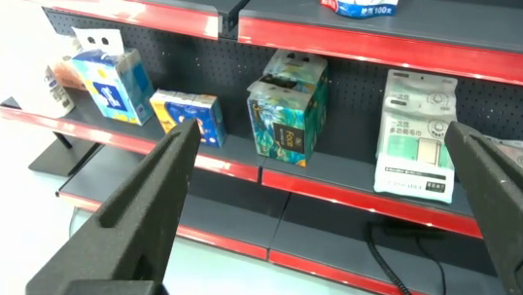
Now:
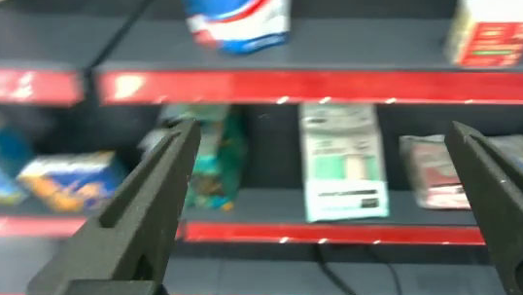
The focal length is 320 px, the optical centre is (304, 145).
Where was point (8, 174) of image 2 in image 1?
[135, 101]
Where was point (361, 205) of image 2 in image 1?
[425, 187]
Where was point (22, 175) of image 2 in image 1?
[147, 102]
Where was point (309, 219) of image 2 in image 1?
[375, 189]
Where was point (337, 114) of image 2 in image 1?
[419, 100]
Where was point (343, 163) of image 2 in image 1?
[416, 145]
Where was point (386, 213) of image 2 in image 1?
[450, 200]
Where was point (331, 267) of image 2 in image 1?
[379, 250]
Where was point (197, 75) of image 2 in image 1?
[315, 30]
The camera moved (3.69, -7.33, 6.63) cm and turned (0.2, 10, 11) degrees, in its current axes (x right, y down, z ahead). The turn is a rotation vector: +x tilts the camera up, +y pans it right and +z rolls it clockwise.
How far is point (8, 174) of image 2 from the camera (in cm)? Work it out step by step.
In image 1: (135, 101)
Lens distortion: too large to triangulate
Estimated depth ≈ 65.9 cm
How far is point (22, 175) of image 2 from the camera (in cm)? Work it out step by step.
In image 1: (147, 102)
Lens distortion: too large to triangulate
Estimated depth ≈ 59.8 cm
